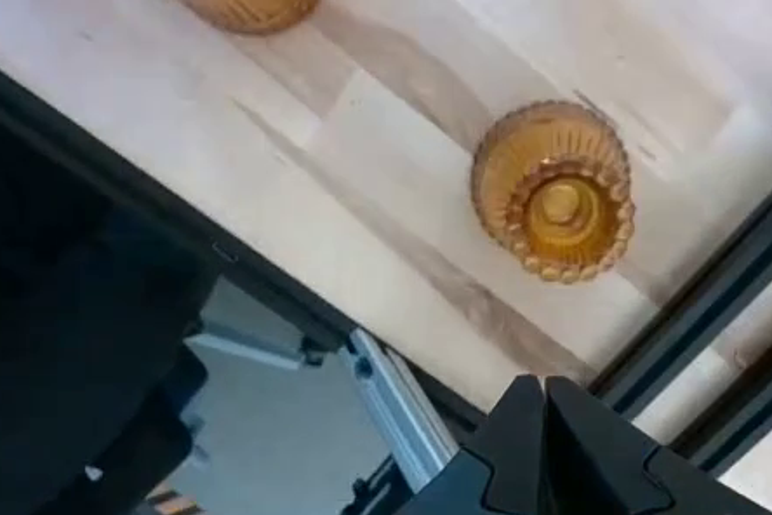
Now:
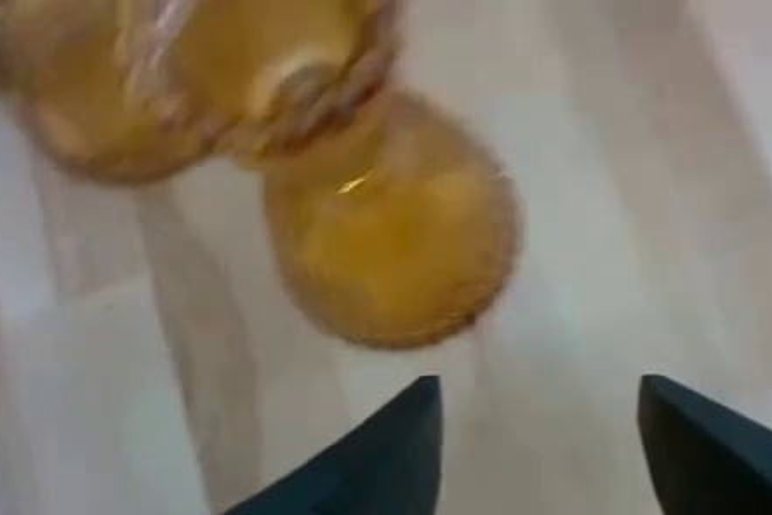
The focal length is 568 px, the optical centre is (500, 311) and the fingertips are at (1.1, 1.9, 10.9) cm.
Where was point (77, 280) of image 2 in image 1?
[321, 98]
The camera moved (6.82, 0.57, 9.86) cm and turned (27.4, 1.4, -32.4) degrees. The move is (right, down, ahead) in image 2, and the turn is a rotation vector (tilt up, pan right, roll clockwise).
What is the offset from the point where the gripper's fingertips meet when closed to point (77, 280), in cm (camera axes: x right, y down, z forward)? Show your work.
Match in image 1: (321, 98)
Lens distortion: small
Corrected for the turn = (321, 98) rotated by (-27.4, -1.4, 32.4) degrees = (382, 305)
Disparity in x = 382 - 77 = 305 px
Pixels from centre = 382 - 500 = -118 px
Depth = (focal length * move right - pixels from centre * move ahead) / disparity = (568 * 6.82 - (-118) * 9.86) / 305 = (3873.76 - (-1163.48)) / 305 = 5037.24 / 305 = 16.5 cm
Right of the camera: about -12.5 cm
Down from the camera: about -0.9 cm
Offset = (right, down, depth) - fingertips = (-12.5, -0.9, 16.5) - (1.1, 1.9, 10.9) = (-13.6, -2.8, 5.6) cm
Between the fingers? no
